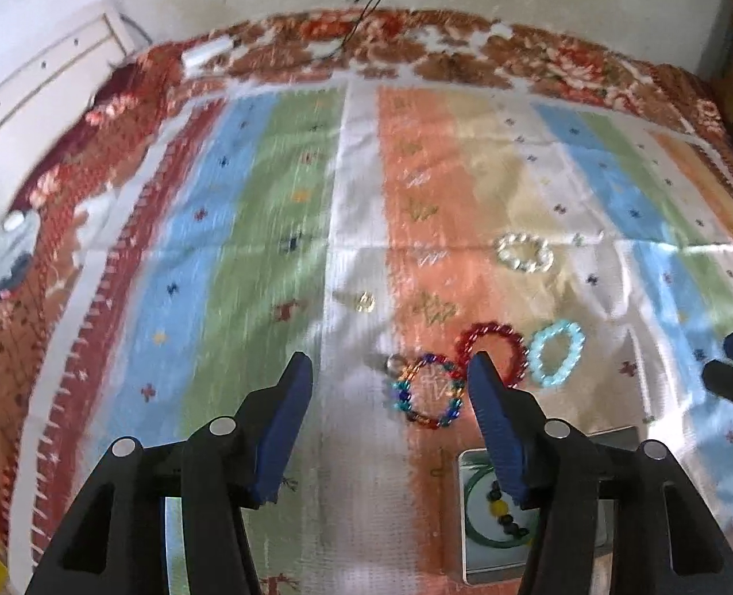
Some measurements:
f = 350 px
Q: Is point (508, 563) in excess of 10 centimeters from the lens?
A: yes
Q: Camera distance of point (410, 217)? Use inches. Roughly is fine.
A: 16 inches
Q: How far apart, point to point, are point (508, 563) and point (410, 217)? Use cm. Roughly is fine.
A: 36 centimeters
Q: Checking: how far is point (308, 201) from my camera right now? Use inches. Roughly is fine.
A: 16 inches
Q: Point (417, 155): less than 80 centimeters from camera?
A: yes
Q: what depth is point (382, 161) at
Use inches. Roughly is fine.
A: 18 inches
